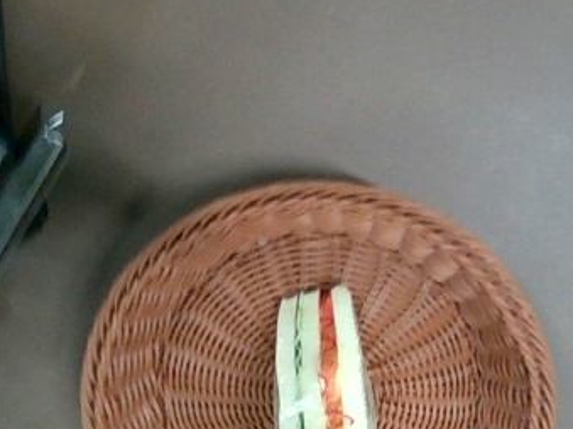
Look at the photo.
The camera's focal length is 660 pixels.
Q1. Where in the image do you see a sandwich, and how far from the camera (in inches)?
A1. (x=327, y=423), 14.2 in

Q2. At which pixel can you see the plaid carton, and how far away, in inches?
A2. No plaid carton in view, so I can't say.

Q3. Please report the distance between the lens and pixel (x=17, y=389). [inches] Reply in plain English.
A3. Close to 18.7 in.

Q4. Any basket in view? (yes/no)
A4. yes

